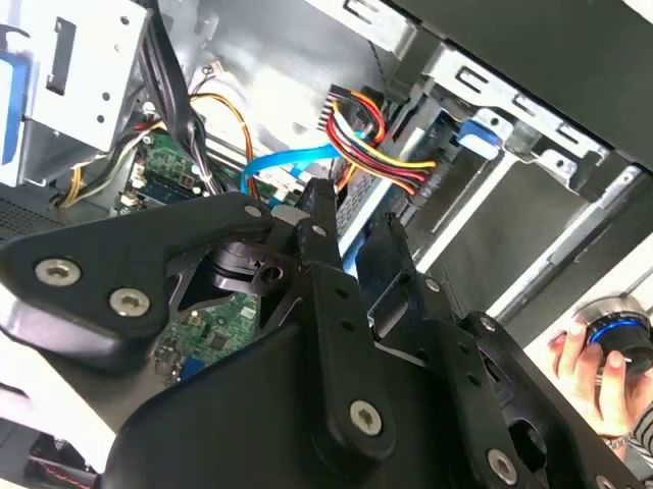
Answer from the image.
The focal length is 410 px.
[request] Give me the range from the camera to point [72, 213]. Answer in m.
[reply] 0.337 m.
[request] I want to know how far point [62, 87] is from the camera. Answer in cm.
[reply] Roughly 15.8 cm from the viewpoint.
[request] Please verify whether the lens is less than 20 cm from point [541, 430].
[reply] Yes
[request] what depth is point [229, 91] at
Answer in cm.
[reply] Around 31.1 cm.
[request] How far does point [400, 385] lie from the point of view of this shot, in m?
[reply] The camera is 0.082 m from point [400, 385].
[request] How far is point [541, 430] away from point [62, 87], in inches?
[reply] About 7.7 in apart.
